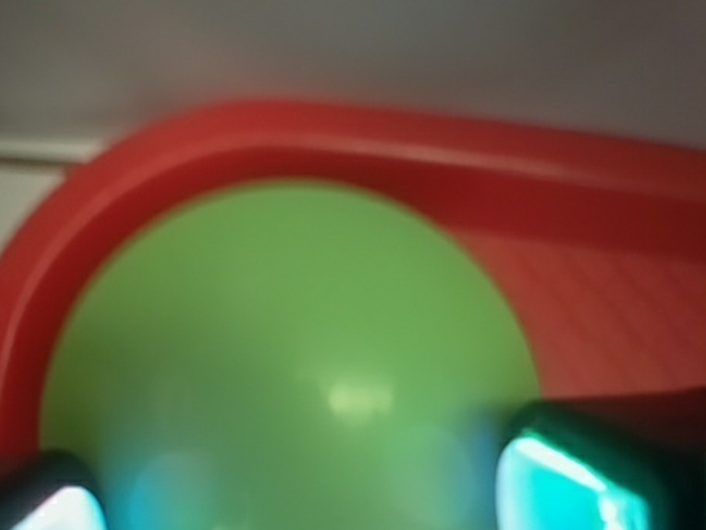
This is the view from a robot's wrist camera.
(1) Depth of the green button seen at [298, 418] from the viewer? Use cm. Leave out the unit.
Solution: 6.3
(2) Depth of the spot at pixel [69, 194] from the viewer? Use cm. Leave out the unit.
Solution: 8.6
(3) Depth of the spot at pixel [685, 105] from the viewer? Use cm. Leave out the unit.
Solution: 9.6
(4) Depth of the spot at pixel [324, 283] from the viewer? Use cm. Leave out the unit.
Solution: 6.8
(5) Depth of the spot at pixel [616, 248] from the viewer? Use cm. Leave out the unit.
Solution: 11.1
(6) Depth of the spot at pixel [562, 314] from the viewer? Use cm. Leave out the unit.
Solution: 10.7
